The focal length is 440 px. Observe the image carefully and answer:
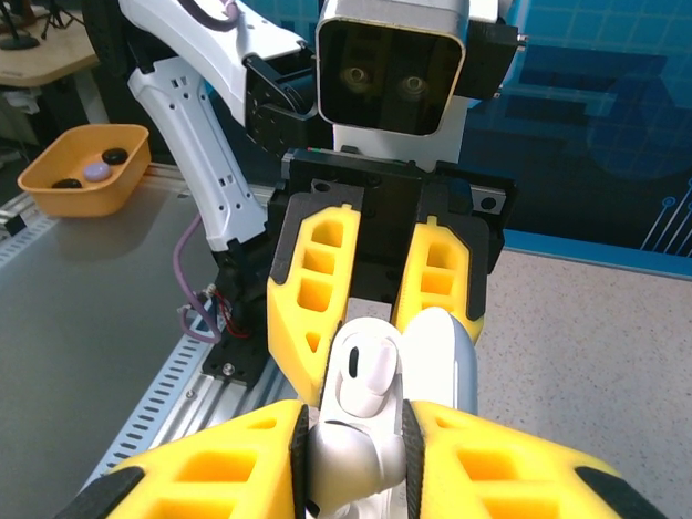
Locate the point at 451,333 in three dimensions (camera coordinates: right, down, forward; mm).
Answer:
(26, 19, 108)

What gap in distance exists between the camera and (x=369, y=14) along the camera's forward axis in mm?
115

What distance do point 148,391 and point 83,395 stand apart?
7.5cm

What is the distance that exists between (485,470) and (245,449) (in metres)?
0.039

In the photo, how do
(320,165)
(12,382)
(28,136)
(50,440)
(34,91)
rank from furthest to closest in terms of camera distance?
(28,136)
(34,91)
(12,382)
(50,440)
(320,165)

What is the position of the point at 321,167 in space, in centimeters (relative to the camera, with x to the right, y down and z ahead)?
(-0.9, -3.6, 16.9)

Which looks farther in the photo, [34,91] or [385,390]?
[34,91]

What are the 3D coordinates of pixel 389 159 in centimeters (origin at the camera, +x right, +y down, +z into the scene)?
(1.8, -4.1, 17.9)

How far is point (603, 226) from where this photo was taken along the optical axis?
2.383 feet

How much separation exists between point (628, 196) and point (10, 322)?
3.037 ft

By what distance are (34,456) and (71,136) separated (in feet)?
2.089

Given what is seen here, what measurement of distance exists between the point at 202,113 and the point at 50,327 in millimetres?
370

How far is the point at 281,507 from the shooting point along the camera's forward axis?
0.064 metres

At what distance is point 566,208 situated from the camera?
72.2cm

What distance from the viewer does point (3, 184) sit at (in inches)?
71.25

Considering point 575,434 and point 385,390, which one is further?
point 575,434

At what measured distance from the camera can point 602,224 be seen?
0.723 m

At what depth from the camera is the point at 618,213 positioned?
0.706 metres

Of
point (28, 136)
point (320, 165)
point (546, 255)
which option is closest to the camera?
point (320, 165)

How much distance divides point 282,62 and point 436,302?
0.237m

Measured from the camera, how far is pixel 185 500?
0.056 metres

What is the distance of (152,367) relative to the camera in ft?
1.736

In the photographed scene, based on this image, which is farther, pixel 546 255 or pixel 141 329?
pixel 546 255
